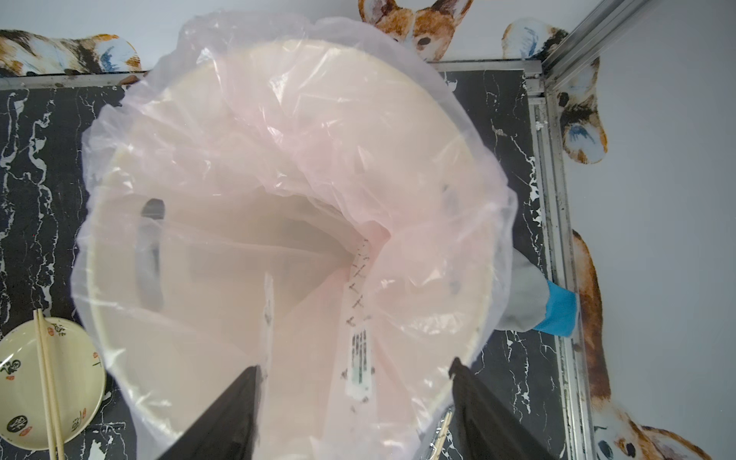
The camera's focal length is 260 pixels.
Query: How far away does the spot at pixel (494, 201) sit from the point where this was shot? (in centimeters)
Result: The depth is 12.5 centimeters.
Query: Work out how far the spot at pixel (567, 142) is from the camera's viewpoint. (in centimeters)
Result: It's roughly 42.2 centimeters from the lens.
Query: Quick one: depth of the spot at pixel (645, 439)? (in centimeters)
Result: Maybe 32.8 centimeters.
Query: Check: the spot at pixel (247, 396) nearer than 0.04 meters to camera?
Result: no
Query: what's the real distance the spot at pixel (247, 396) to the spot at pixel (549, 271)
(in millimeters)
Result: That's roughly 450 millimeters.
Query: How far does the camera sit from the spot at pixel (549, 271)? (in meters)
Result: Depth: 0.390 meters.
